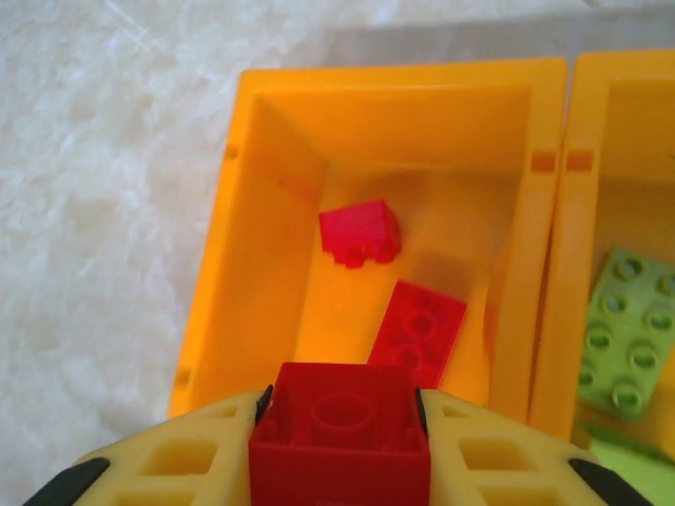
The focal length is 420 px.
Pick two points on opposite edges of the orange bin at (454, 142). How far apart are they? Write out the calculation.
Real size ≈ 11.8 cm
Edge pixels: (208, 234), (548, 239)
Apparent size = √((548 - 208)² + (239 - 234)²) = 340 px
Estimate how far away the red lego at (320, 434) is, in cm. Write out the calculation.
Real size ≈ 2.9 cm
Edge pixels: (253, 434), (424, 434)
Apparent size = 424 - 253 = 171 px
Depth = focal length · real size / apparent size = 420 · 2.9 / 171 = 7.1 cm
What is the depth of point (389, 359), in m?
0.184
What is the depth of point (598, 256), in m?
0.179
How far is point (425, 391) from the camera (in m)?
0.088
